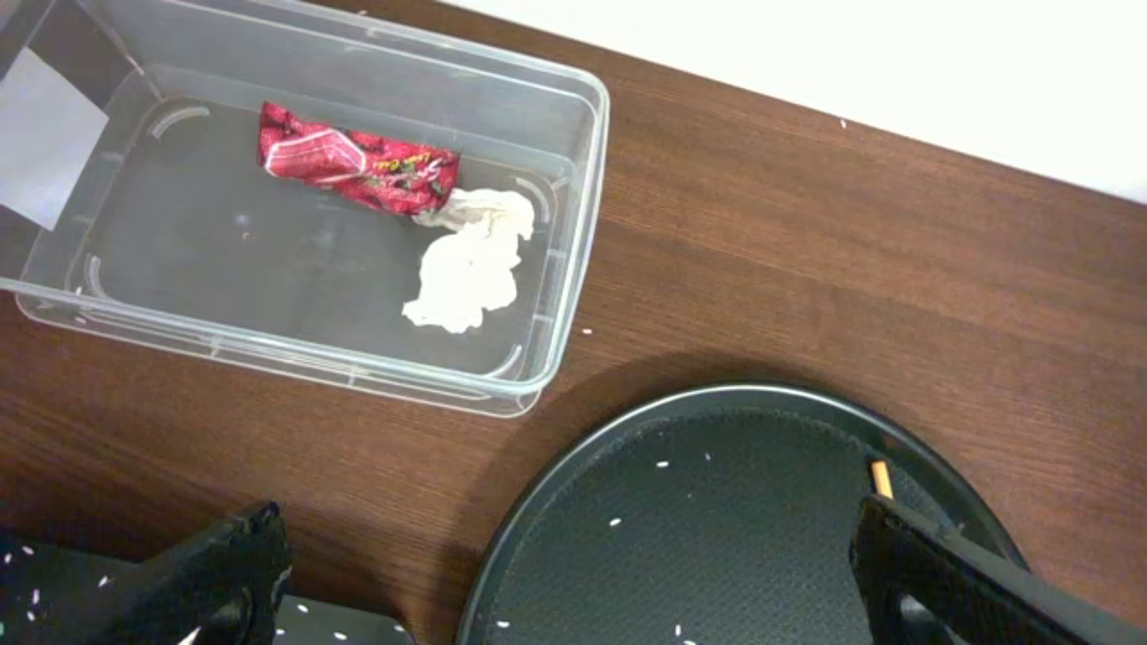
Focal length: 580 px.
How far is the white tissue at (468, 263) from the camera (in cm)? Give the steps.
Actual size ≈ 9.2 cm
Endpoints: (460, 331), (477, 191)
Size in pixels = √((477 - 460)² + (331 - 191)²) = 141 px
Distance = focal length · actual size / size in pixels = 580 · 9.2 / 141 = 37.8 cm
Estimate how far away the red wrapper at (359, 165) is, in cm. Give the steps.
Actual size ≈ 13.3 cm
Endpoints: (258, 138), (450, 189)
Size in pixels = √((450 - 258)² + (189 - 138)²) = 199 px
Distance = focal length · actual size / size in pixels = 580 · 13.3 / 199 = 38.8 cm
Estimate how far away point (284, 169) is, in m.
0.383
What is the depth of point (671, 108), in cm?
45.8
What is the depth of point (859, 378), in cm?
40.9
